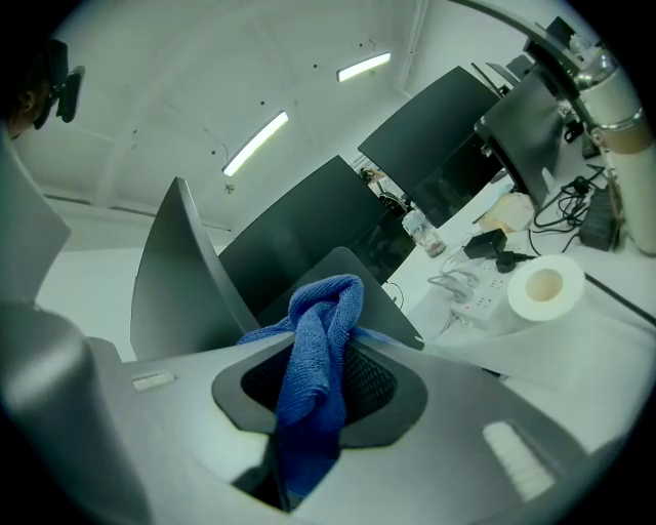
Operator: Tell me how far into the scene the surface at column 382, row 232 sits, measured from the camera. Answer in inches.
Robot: around 17 in
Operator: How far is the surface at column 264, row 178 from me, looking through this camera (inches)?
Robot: around 119 in
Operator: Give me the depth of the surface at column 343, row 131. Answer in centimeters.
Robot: around 274 cm
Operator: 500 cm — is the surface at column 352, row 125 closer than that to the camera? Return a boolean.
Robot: true
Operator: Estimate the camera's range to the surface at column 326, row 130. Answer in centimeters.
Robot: around 280 cm
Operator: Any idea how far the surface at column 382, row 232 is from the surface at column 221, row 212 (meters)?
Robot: around 3.64 m
